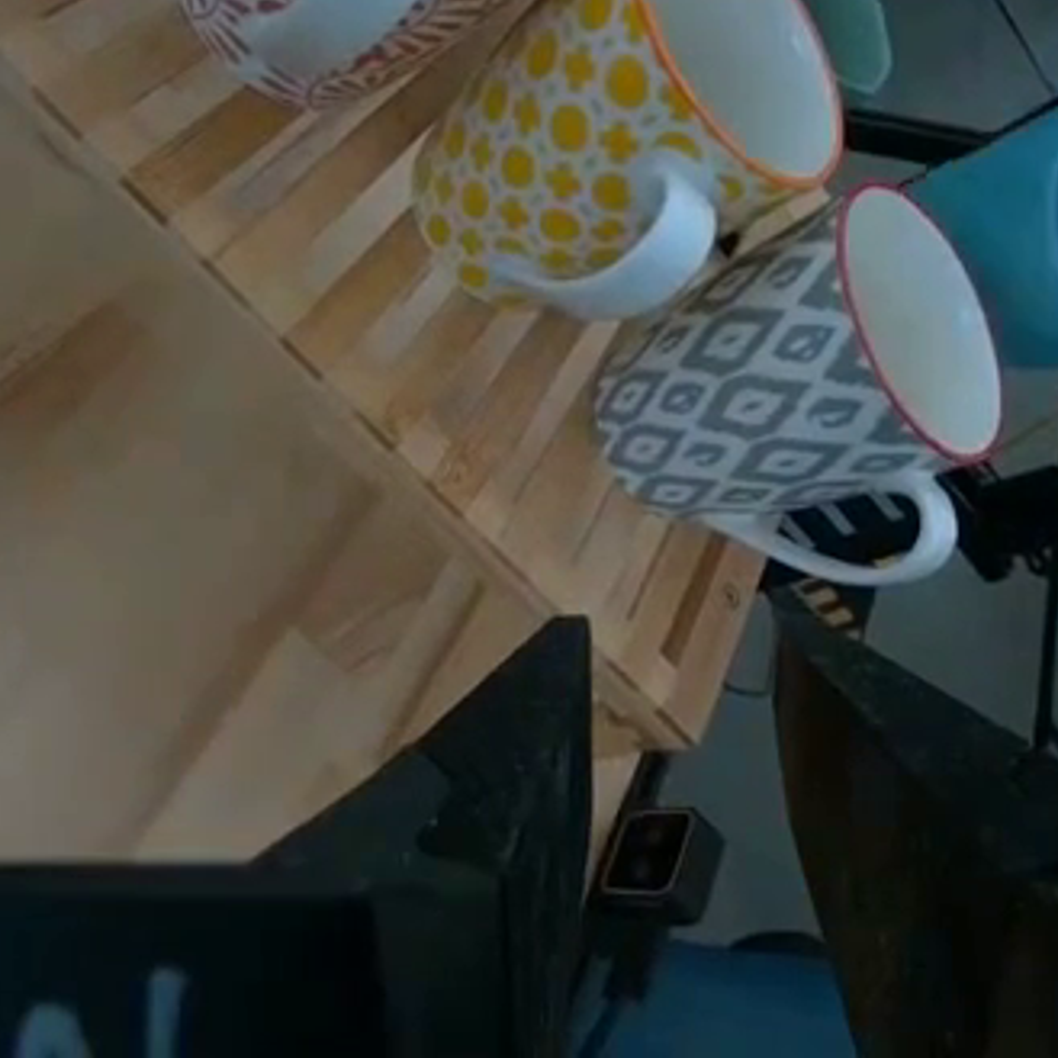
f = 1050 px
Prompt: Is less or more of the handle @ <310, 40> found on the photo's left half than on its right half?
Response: More.

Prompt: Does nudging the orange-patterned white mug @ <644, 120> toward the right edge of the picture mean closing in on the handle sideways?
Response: No.

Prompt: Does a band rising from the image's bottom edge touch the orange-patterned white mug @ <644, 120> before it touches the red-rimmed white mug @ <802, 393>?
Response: No.

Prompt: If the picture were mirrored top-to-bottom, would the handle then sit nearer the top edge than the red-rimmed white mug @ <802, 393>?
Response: No.

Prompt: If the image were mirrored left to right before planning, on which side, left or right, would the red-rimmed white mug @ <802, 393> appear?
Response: Left.

